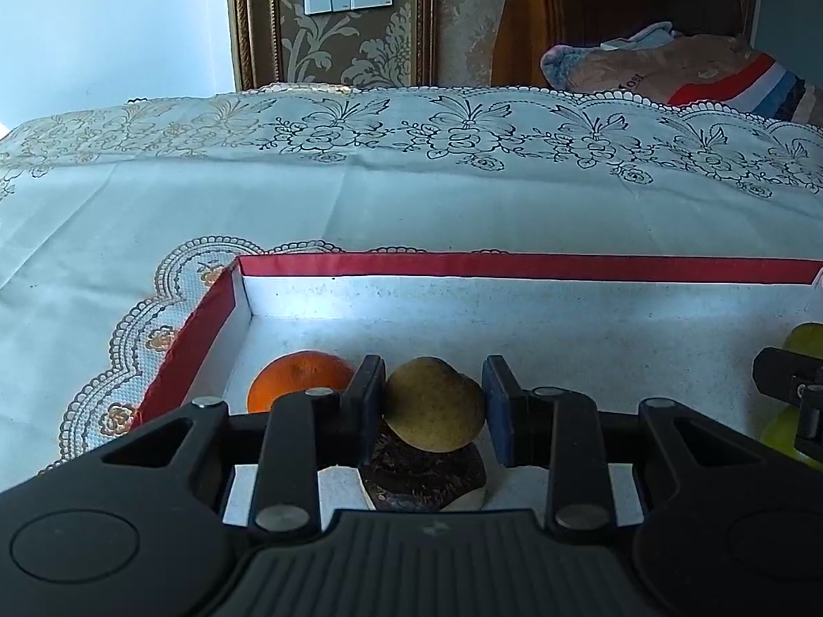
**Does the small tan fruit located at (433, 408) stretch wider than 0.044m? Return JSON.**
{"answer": false}

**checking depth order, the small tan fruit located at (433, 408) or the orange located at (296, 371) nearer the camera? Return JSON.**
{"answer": "small tan fruit"}

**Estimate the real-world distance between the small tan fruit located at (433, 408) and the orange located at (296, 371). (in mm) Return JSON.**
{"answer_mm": 58}

